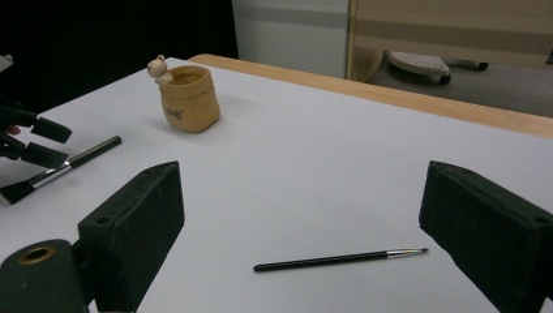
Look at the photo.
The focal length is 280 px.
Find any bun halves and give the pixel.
Not visible.
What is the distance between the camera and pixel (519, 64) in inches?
45.3
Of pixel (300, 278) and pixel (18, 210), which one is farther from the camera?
pixel (18, 210)
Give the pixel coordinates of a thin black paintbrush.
(339, 258)
